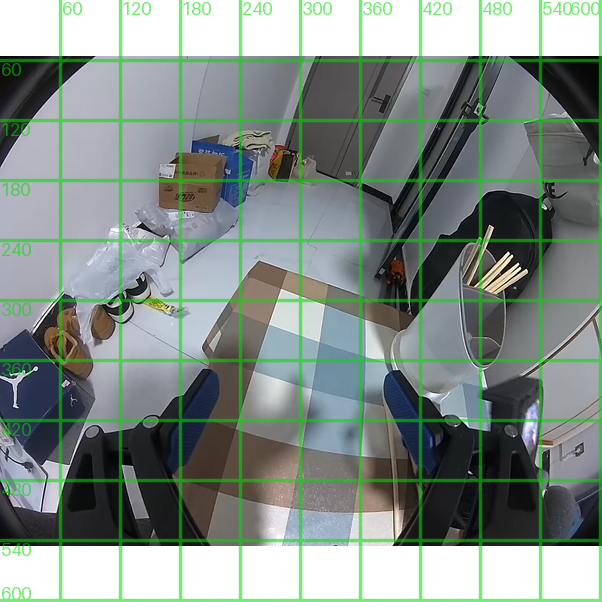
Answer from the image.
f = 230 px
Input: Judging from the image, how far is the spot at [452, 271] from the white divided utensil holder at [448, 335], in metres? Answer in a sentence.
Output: The Euclidean distance from the spot at [452, 271] to the white divided utensil holder at [448, 335] measures 0.065 metres.
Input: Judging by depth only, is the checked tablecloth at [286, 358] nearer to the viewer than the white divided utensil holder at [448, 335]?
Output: no
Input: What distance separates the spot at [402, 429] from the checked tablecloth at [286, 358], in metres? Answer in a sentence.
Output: The spot at [402, 429] and the checked tablecloth at [286, 358] sit about 0.174 metres from each other.
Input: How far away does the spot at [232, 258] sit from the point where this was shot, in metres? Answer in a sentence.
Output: In camera coordinates, the spot at [232, 258] has a depth of 0.926 metres.
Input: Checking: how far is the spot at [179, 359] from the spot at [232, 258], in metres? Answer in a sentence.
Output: distance from the spot at [179, 359] to the spot at [232, 258] is roughly 0.488 metres
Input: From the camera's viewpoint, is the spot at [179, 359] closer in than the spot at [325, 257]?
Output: yes
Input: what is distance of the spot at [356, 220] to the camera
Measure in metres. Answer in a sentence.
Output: The distance between the lens and the spot at [356, 220] is 1.529 metres.
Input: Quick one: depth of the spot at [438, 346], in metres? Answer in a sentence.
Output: From where the picture was taken, the spot at [438, 346] is about 0.206 metres away.
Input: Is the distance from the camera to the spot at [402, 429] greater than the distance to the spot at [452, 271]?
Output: no
